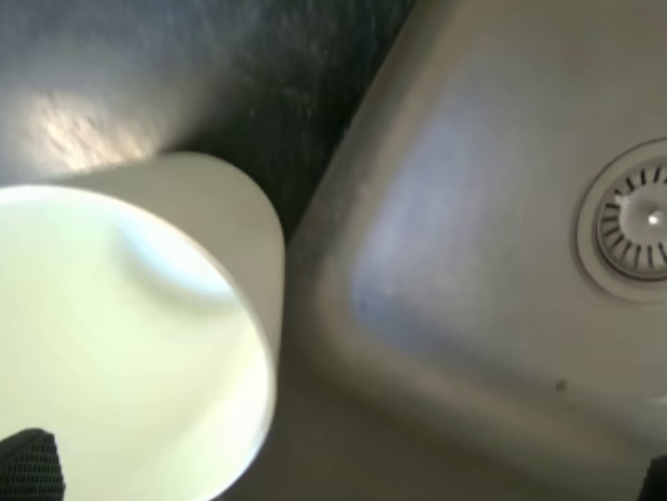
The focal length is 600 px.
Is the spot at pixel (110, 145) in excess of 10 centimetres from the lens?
Yes.

